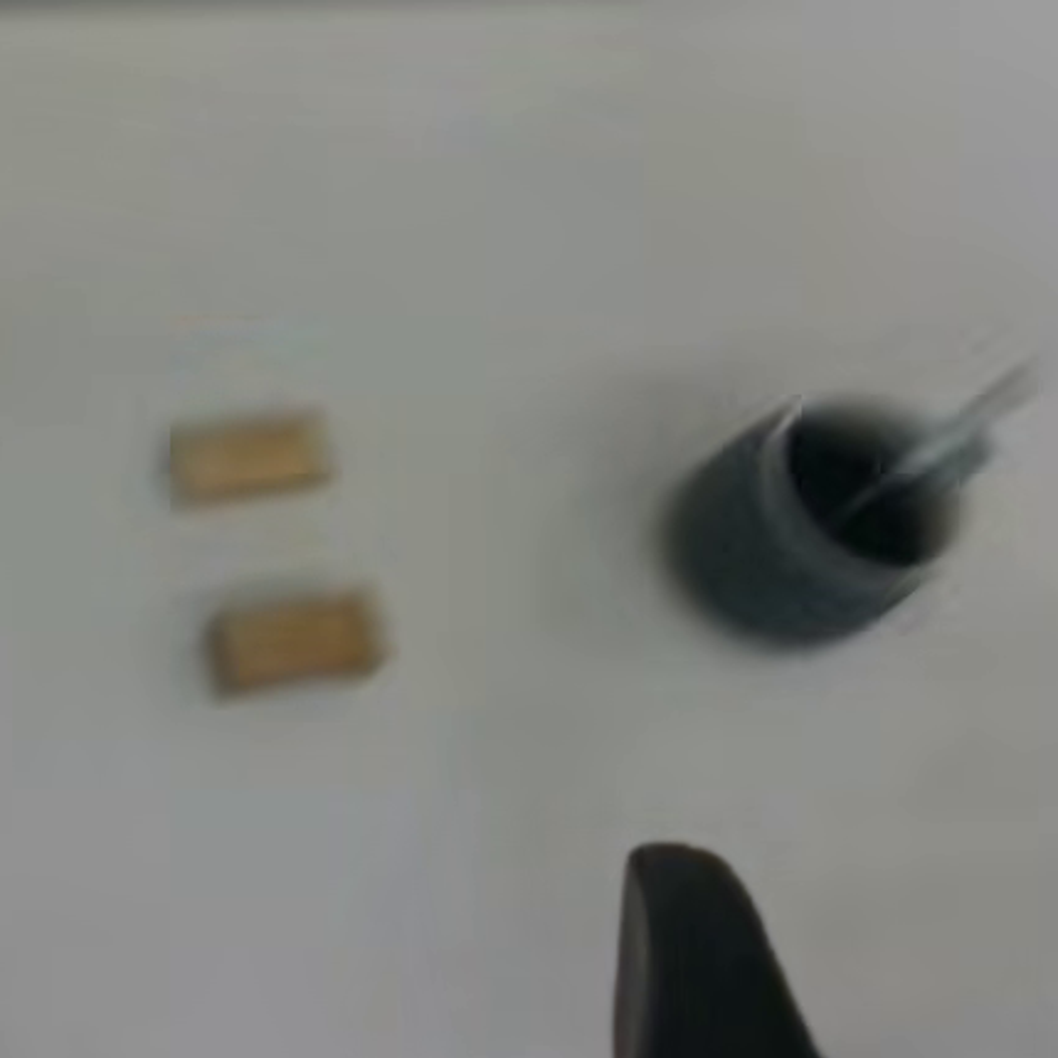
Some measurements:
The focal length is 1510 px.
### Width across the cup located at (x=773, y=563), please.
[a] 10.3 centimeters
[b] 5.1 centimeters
[a]

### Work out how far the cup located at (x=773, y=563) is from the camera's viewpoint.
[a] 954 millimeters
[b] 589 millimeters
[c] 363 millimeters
[b]

